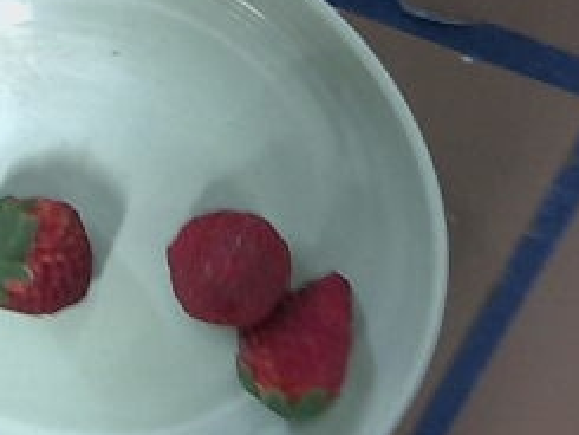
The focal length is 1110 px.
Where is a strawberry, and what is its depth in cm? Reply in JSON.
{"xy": [29, 263], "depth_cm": 27.0}
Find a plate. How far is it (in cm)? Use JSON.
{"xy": [90, 50], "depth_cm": 27.6}
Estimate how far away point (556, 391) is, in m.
0.31
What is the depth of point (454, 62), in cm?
27.5
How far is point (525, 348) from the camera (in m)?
0.30
